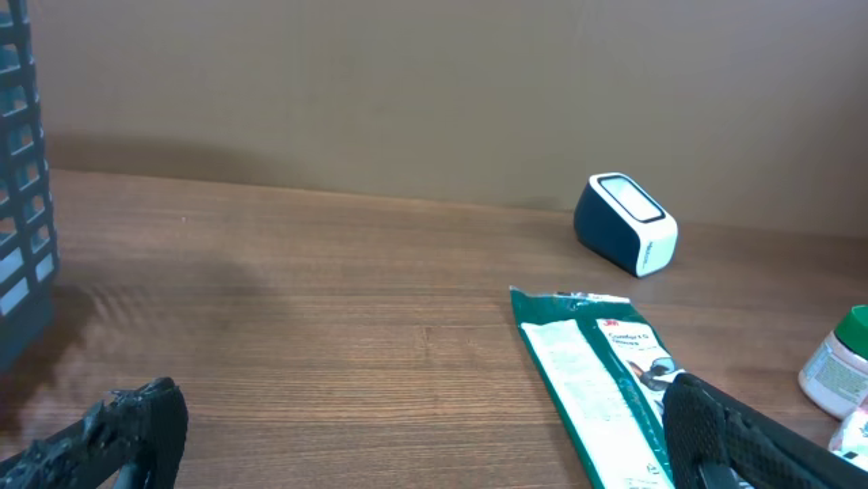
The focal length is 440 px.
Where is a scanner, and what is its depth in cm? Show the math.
Position in the image: (624, 226)
Edge pixels: (581, 195), (673, 252)
Size in pixels = sqrt((673 - 581)**2 + (252 - 195)**2) = 108 px
Physical size ~ 13.5 cm
Depth = focal length * physical size / size in pixels = 440 * 13.5 / 108 = 55.0 cm
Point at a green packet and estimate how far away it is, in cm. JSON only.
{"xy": [596, 374], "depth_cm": 35.1}
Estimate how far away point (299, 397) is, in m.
0.305
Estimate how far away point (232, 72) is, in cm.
52.1
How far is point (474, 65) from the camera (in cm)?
55.4
